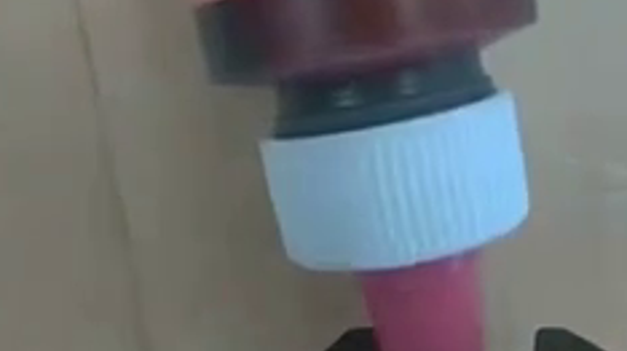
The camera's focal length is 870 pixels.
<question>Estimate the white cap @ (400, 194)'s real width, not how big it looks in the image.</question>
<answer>14 mm</answer>
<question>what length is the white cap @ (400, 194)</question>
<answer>26 mm</answer>
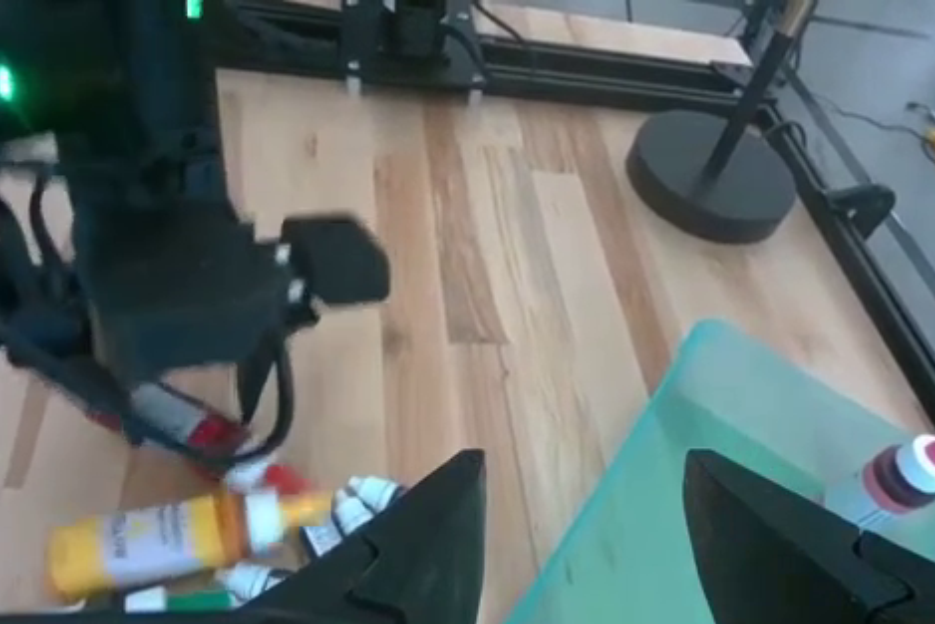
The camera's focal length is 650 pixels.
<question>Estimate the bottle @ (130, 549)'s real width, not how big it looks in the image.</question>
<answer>31 mm</answer>
